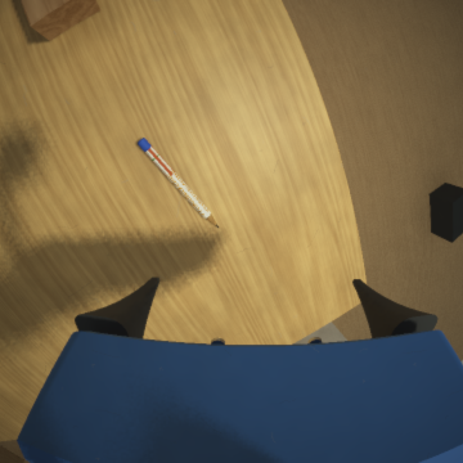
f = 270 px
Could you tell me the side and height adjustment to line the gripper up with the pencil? 0.064 m to the left, 0.026 m up
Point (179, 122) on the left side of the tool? Yes
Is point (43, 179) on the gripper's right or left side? Left
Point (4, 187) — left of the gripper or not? Yes
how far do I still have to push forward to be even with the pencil 0.100 m
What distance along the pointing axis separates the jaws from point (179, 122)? 0.114 m
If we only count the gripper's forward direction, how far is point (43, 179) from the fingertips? 0.076 m
